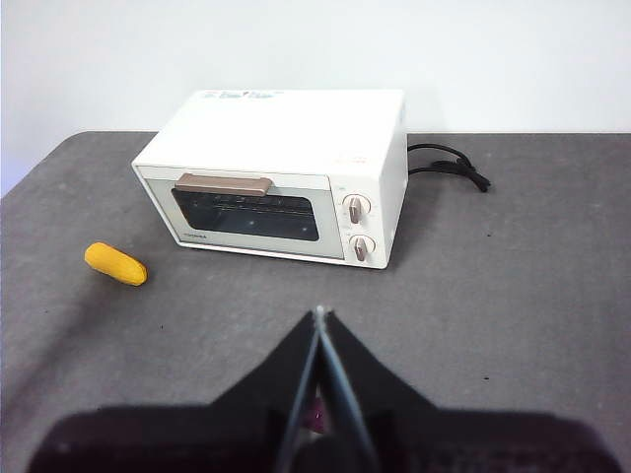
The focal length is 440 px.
The corn cob at pixel <115, 263> sits 73.1 centimetres from the camera.
In this photo, of the oven at pixel <280, 178> and the spot at <22, 81>, the more distant one is the spot at <22, 81>.
Of the spot at <240, 110> and the spot at <614, 403>, the one in front from the camera's view is the spot at <614, 403>.
The camera is separated from the spot at <452, 191> by 79.1 centimetres.
From where the picture was taken, the spot at <32, 289> is about 77.6 centimetres away.
